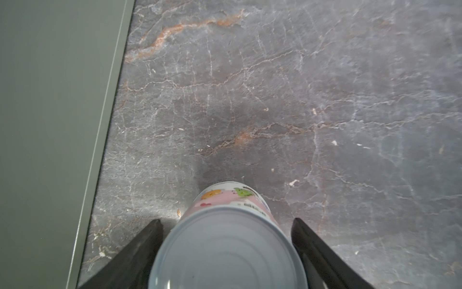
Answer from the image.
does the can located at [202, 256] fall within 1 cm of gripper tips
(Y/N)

N

